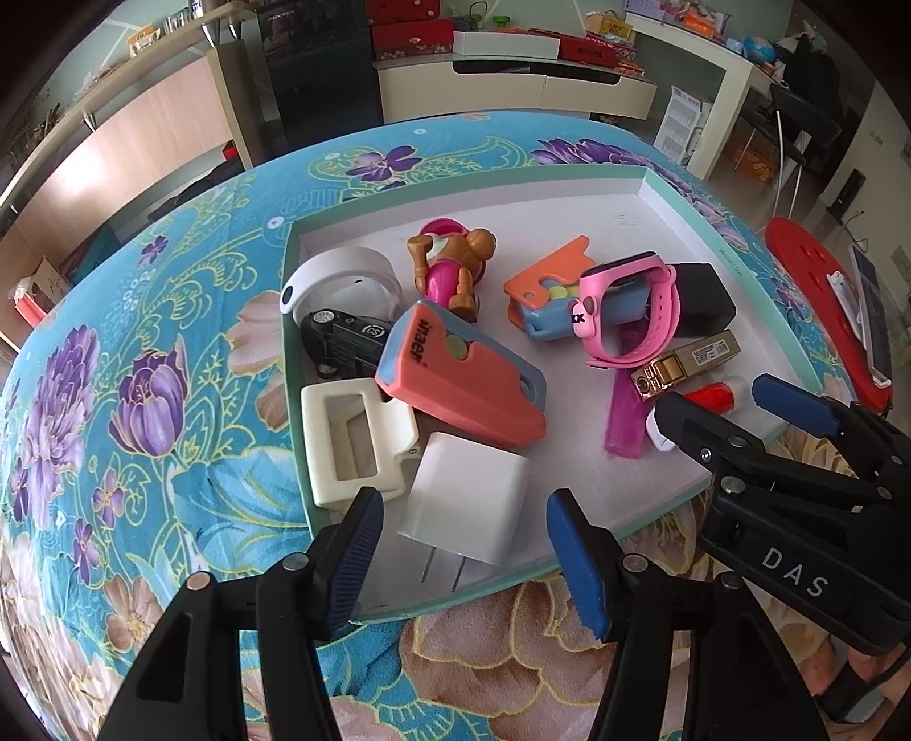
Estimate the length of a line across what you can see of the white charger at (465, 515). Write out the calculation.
Real size ≈ 4.0 cm
Opposite edges: (408, 498), (514, 531)
Apparent size = √((514 - 408)² + (531 - 498)²) = 111 px
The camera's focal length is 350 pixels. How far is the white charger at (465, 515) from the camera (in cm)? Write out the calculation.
Depth = focal length × real size / apparent size = 350 × 4.0 / 111 = 12.6 cm
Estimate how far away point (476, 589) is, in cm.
11.1
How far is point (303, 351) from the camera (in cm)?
16.3
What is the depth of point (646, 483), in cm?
14.7
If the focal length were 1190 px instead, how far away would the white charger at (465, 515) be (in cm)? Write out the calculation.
Depth = focal length × real size / apparent size = 1190 × 4.0 / 111 = 42.9 cm
